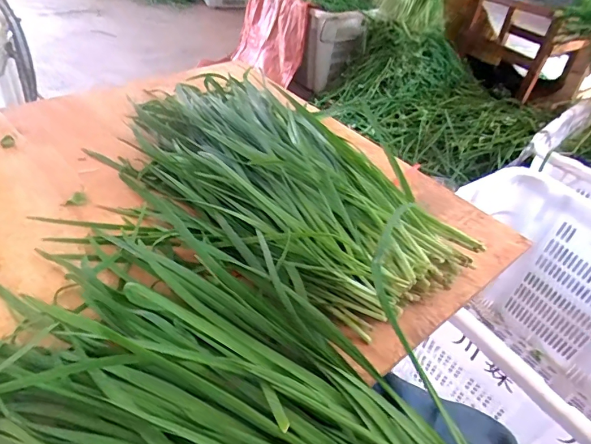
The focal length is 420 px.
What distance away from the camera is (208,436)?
26.0 cm

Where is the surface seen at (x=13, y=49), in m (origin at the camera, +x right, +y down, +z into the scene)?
(-0.892, -0.545, 1.327)

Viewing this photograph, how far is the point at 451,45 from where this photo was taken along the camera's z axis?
5.981 ft

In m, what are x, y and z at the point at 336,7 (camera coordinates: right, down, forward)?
(0.189, -0.992, 1.945)

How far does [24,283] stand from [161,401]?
0.20 meters

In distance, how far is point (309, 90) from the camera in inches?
76.10

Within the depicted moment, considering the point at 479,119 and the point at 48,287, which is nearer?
the point at 48,287

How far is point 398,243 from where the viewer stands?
374mm

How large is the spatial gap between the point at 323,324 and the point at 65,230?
282 mm

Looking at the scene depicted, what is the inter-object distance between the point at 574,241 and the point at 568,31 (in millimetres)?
1266

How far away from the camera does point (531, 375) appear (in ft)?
1.74

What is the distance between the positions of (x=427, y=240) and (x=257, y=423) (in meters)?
0.23

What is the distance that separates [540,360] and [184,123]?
36.77 inches

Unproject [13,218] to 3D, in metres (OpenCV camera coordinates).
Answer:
(-0.289, -0.004, 0.430)

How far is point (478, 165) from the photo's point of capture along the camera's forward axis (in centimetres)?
145.0

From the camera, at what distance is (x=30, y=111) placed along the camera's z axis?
59.7 centimetres

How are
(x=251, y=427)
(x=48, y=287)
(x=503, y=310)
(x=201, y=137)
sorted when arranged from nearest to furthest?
(x=251, y=427) < (x=48, y=287) < (x=201, y=137) < (x=503, y=310)

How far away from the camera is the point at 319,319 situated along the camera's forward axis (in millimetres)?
329

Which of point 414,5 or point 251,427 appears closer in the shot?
point 251,427

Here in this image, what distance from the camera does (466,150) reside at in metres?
1.46

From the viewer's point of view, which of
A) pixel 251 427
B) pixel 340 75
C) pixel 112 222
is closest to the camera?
pixel 251 427

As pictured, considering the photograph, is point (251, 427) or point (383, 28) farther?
point (383, 28)

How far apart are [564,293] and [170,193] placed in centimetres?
87.4
